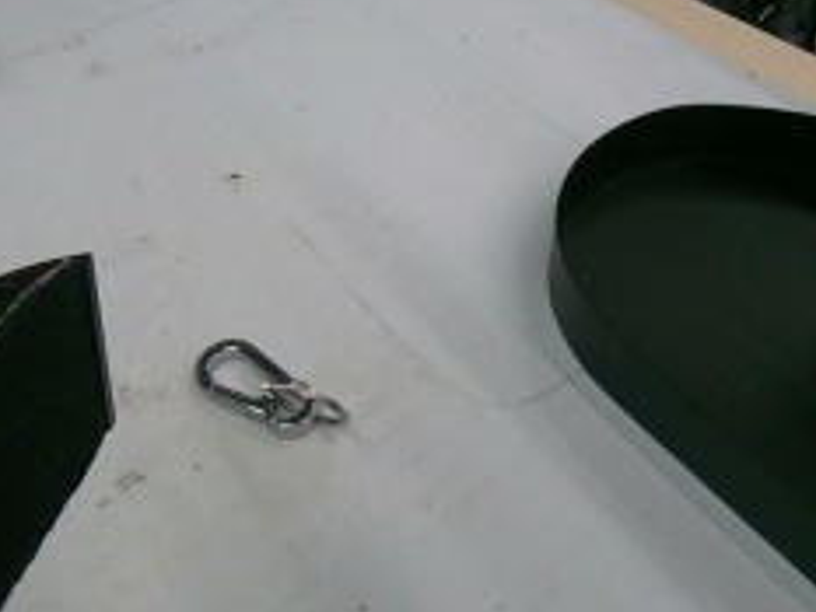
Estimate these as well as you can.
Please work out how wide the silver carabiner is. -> 1.9 cm
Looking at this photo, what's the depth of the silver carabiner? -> 25.2 cm
